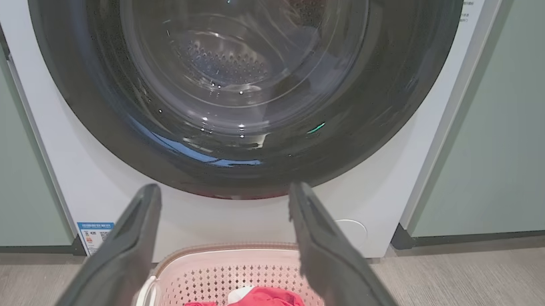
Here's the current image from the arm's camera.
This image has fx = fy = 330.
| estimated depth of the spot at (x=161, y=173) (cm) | 46.9 |
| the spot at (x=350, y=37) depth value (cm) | 45.0 |
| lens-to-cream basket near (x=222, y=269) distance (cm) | 56.5 |
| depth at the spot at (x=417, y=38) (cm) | 40.6 |
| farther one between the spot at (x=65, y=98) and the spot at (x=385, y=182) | spot at (x=385, y=182) |
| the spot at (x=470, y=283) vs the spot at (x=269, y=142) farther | spot at (x=470, y=283) |
